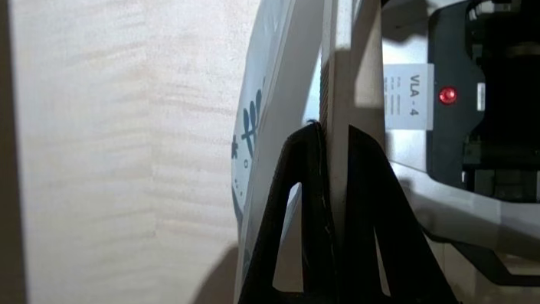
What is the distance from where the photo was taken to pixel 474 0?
0.777m

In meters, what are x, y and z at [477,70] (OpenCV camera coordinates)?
(0.320, -0.126, 0.760)

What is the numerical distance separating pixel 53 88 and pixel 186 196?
0.101 meters

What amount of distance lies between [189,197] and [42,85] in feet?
0.359

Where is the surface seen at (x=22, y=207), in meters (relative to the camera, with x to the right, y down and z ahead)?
(-0.148, 0.033, 0.301)

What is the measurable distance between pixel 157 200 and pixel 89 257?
0.054m

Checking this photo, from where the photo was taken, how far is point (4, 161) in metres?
0.301

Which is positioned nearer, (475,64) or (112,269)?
(112,269)

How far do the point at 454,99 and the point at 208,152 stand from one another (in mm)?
577

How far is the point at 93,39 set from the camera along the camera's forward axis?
0.958 ft

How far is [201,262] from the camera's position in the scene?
288 mm

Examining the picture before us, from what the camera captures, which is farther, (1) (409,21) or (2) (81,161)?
(1) (409,21)

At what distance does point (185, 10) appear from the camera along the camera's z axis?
0.285 meters

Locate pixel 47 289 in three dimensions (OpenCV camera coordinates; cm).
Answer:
(-13.3, 8.3, 30.0)

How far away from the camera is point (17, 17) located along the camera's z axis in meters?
0.297

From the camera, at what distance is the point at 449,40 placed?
0.759 m

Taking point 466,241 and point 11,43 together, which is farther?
point 466,241

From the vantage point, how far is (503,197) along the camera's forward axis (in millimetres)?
764

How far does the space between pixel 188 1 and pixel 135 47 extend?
0.130ft

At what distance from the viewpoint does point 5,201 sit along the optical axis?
0.302 meters

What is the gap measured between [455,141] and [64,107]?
2.036ft
